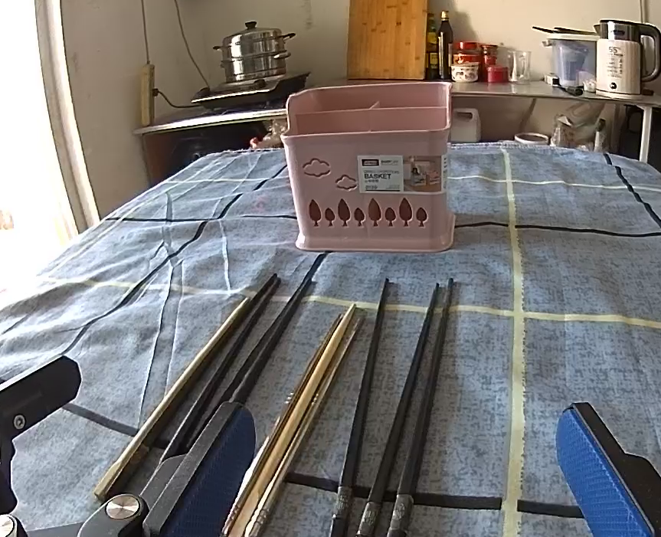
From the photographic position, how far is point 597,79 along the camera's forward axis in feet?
3.829

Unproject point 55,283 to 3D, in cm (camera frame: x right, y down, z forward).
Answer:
(-30.5, 1.3, 45.6)

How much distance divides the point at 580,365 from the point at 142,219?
0.541 m

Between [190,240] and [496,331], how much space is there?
34.2cm

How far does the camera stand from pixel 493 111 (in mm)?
1642

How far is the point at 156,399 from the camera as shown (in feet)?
0.918

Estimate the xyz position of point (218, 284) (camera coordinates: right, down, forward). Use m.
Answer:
(-0.098, 0.013, 0.403)

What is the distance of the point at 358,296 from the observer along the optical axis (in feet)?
1.178

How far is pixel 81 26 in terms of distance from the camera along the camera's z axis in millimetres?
1297

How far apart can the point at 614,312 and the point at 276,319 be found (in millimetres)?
243

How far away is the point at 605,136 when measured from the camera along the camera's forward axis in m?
1.440

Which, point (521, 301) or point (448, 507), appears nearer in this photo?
point (448, 507)

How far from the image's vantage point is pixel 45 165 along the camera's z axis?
145.2cm

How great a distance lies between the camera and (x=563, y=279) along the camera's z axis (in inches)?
13.00

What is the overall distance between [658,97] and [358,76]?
1.088 metres

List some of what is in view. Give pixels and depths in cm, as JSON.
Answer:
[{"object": "pink divided utensil basket", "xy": [371, 168], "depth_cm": 39.5}]

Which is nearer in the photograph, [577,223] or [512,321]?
[512,321]

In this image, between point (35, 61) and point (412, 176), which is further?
point (35, 61)
